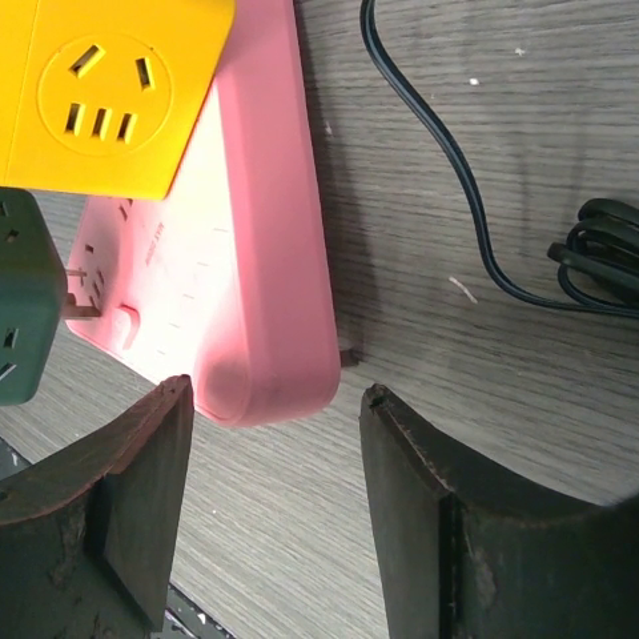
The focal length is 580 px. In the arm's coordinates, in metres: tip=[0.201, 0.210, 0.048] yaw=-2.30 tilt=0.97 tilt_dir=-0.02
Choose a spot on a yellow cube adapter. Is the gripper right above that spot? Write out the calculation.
Yellow cube adapter: pixel (59, 85)
Where the gripper would land: (274, 396)
Offset right in the picture ≈ -0.025 m
Offset up in the picture ≈ 0.073 m
Picture right, in the arm's axes = (cos(yaw), sin(yaw)) = (cos(-2.30), sin(-2.30)) = (-0.666, -0.746)
Picture up, in the arm's axes = (-sin(yaw), cos(yaw)) = (0.746, -0.666)
Move = offset right × picture right + offset up × picture up = -0.025 × (-0.666, -0.746) + 0.073 × (0.746, -0.666) = (0.071, -0.030) m
New position = tip + move = (0.201, 0.210) + (0.071, -0.030) = (0.272, 0.180) m
Length of the move = √(0.071² + (-0.030)²) = 0.077 m
Lined up (within 0.02 m)? 0.077 ≥ 0.02, so no
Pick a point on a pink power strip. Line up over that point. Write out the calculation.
Pink power strip: pixel (200, 262)
Where the gripper would land: (274, 396)
Offset right in the picture ≈ -0.020 m
Offset up in the picture ≈ 0.033 m
Picture right, in the arm's axes = (cos(yaw), sin(yaw)) = (cos(-2.30), sin(-2.30)) = (-0.666, -0.746)
Picture up, in the arm's axes = (-sin(yaw), cos(yaw)) = (0.746, -0.666)
Move = offset right × picture right + offset up × picture up = -0.020 × (-0.666, -0.746) + 0.033 × (0.746, -0.666) = (0.038, -0.007) m
New position = tip + move = (0.201, 0.210) + (0.038, -0.007) = (0.239, 0.203) m
Length of the move = √(0.038² + (-0.007)²) = 0.039 m
Lined up before the move (within 0.02 m)? 0.039 ≥ 0.02, so no
